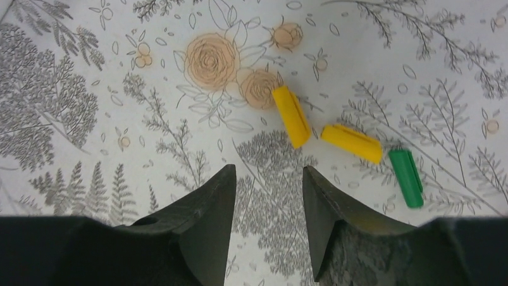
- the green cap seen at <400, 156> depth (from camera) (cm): 18
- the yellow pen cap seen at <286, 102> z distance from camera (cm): 18
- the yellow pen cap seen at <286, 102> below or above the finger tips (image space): above
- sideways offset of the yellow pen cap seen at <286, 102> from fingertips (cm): right: 1
